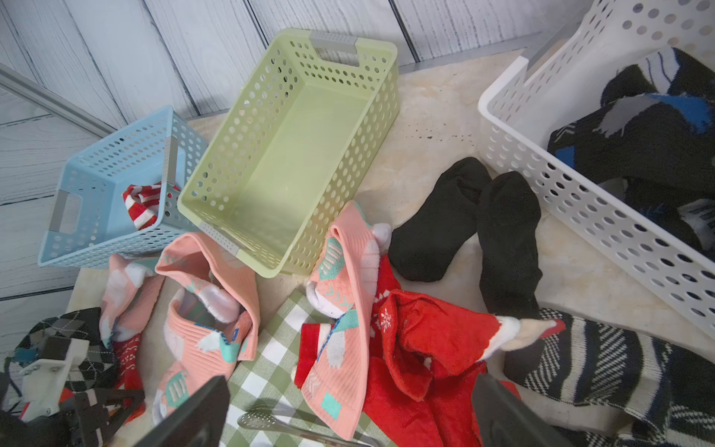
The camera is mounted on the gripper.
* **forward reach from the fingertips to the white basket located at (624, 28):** 11.0 inches.
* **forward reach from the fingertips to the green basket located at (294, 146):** 14.3 inches.
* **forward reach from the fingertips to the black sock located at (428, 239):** 7.9 inches.
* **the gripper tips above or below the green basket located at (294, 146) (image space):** Below.
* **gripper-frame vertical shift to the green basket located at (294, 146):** Up 1.1 inches.
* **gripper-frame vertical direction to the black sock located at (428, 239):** Down.
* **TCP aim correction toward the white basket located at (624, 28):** Right 11.5 inches / up 6.1 inches.
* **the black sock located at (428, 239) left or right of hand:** Right.
